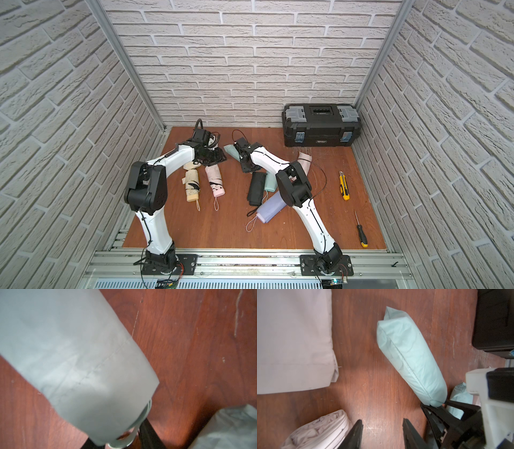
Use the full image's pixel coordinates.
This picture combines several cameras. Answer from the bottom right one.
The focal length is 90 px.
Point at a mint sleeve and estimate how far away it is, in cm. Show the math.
Location: (410, 358)
Opposite edges: (395, 369), (428, 346)
Size in the image = √((428 − 395)² + (369 − 346)²) = 40 px
Physical size ≈ 6.0 cm
Depth = focal length × physical size / size in the image = 90 × 6.0 / 40 = 13.5 cm
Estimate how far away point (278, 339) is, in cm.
8.3
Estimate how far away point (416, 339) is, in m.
0.12
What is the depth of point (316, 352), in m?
0.10
